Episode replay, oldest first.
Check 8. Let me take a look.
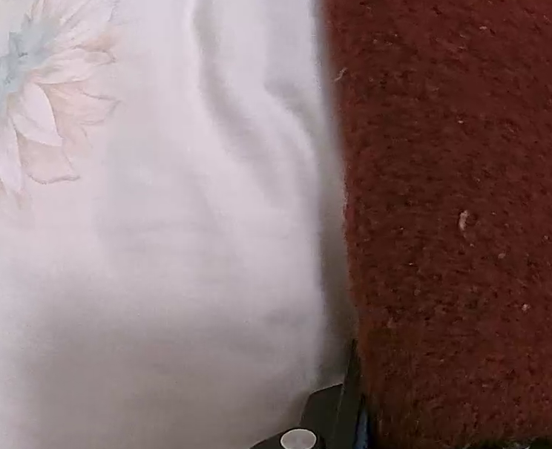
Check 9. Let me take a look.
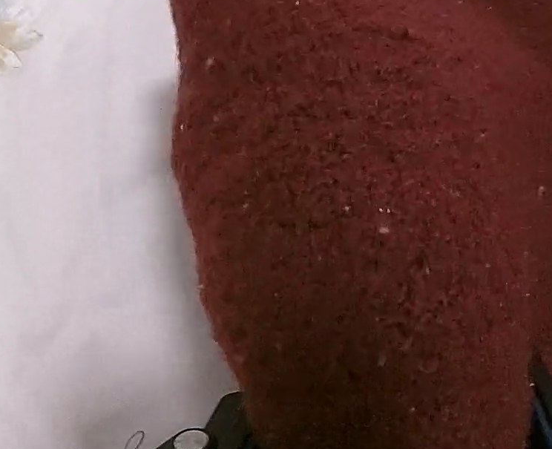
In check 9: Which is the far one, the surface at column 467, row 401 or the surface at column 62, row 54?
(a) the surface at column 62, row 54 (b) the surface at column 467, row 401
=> a
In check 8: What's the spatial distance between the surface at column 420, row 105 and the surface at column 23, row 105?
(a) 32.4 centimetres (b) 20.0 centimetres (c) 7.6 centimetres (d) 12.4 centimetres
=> d
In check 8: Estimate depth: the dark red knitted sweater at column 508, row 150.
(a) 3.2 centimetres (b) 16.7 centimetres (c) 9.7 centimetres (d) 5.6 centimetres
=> c
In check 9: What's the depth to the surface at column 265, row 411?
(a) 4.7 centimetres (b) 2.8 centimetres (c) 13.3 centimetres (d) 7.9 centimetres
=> d
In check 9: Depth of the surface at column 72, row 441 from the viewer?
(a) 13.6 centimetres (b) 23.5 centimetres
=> a
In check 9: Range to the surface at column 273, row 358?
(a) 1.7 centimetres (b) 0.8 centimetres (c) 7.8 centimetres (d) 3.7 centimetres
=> c
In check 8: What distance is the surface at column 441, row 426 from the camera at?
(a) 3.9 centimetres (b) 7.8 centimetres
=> b
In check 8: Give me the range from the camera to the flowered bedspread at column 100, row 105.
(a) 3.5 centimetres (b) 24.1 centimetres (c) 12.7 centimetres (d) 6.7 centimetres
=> c
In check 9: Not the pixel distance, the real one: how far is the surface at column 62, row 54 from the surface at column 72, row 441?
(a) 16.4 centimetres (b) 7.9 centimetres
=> a
